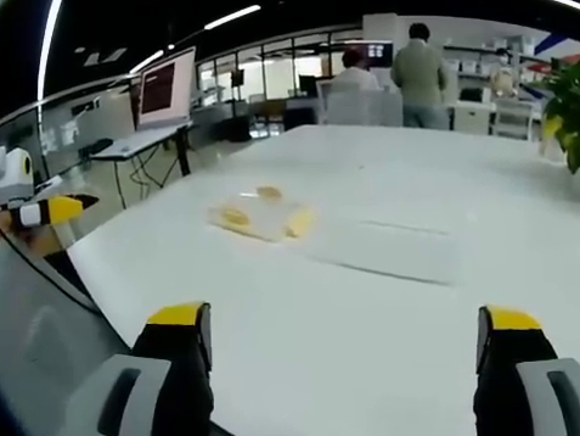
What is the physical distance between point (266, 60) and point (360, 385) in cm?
664.0

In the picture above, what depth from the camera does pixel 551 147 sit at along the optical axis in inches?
19.07

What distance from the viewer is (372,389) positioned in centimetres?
16.8

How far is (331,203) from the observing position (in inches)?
18.29

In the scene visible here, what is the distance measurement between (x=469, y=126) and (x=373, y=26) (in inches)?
143.54

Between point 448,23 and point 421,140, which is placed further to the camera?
point 448,23

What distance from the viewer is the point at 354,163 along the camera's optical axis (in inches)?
25.63

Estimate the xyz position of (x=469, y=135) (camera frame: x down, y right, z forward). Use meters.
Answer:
(-0.341, 0.746, 0.848)

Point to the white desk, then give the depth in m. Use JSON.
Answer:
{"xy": [524, 263], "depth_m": 0.229}

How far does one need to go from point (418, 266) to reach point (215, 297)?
0.249m

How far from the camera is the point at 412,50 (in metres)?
1.918

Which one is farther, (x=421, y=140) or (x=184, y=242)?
(x=421, y=140)

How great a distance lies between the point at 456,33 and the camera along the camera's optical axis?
3448mm

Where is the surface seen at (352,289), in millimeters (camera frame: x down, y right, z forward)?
(81, 67, 275)

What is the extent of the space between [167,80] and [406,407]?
99.3cm

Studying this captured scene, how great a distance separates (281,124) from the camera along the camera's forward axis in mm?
5031

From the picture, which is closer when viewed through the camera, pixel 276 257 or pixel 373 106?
pixel 276 257

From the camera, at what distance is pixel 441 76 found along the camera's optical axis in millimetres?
1928
